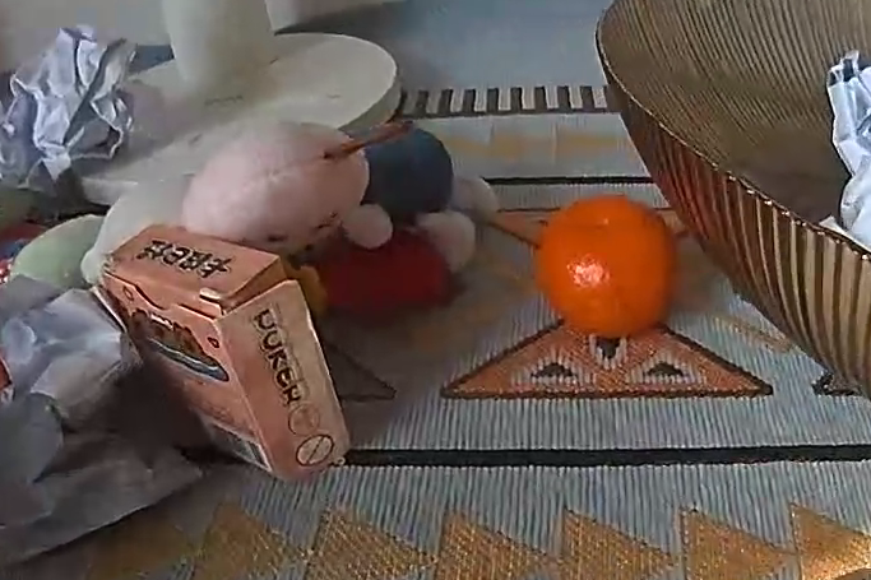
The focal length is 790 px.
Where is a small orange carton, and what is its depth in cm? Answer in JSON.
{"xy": [211, 311], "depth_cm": 15.3}
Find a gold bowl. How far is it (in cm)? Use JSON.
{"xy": [714, 52], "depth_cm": 23.6}
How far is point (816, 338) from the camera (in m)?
0.14
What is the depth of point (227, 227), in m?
0.17
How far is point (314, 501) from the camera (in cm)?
18.3
